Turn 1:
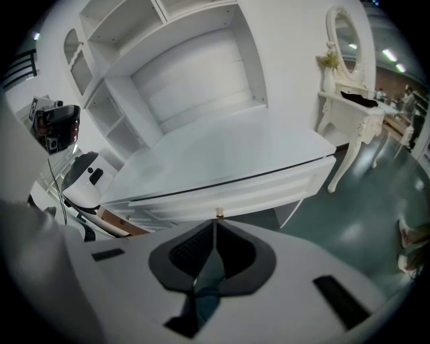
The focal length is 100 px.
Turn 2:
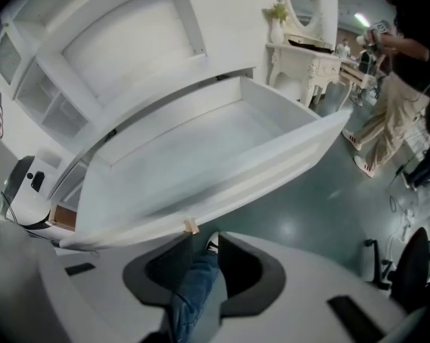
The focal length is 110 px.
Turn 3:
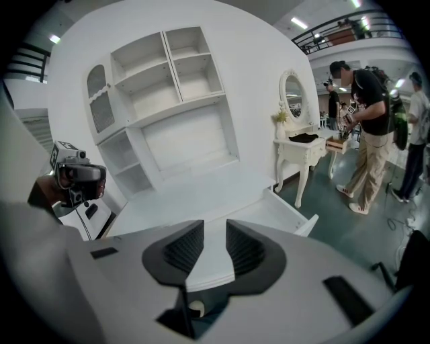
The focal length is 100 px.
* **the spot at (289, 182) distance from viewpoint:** 1399 mm
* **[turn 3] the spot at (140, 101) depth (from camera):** 629 mm
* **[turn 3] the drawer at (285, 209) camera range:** 382 mm
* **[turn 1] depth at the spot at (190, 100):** 577 mm
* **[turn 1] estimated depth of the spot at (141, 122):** 504 mm
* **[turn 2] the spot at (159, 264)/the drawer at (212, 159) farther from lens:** the drawer at (212, 159)
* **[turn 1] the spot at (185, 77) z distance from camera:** 479 mm
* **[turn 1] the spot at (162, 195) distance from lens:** 256 mm
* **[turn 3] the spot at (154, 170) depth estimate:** 773 mm
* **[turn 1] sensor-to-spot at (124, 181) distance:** 400 mm
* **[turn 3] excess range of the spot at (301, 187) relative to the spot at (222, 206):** 456 mm
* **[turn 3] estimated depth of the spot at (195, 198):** 537 mm
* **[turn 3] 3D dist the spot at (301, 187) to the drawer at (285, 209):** 808 mm
